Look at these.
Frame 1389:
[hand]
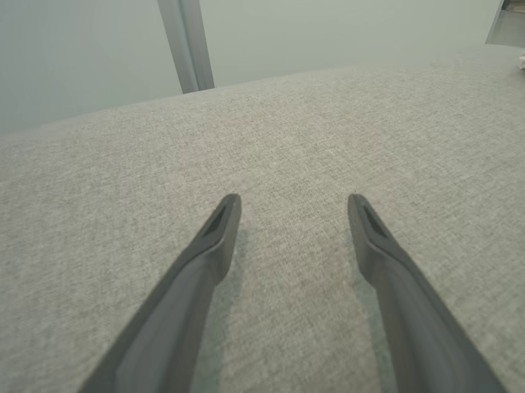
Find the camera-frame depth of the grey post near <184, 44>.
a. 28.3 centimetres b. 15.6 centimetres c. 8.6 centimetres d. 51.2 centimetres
d

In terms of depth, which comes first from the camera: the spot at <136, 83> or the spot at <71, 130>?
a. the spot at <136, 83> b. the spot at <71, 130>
b

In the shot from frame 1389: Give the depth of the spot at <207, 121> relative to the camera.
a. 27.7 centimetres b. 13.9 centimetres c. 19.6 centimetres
c

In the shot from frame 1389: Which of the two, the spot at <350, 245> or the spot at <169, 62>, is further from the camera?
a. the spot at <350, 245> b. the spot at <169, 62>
b

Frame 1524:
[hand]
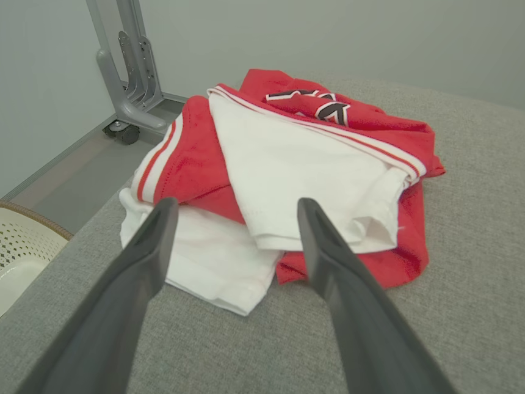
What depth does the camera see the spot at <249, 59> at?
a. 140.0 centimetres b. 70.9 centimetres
b

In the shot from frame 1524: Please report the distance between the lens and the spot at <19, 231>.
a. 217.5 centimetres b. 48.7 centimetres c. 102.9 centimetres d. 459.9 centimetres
b

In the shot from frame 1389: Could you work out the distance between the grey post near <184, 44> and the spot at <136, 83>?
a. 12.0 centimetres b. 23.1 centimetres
a

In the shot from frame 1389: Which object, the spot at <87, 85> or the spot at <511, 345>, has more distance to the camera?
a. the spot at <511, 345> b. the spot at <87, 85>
b

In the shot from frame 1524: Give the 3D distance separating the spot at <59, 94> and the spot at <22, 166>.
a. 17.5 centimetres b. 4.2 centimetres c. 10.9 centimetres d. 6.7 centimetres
a

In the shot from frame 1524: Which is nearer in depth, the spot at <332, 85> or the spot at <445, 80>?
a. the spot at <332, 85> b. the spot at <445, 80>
a

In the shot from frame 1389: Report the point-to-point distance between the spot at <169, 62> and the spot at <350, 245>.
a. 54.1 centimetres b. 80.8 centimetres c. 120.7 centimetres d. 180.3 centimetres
a

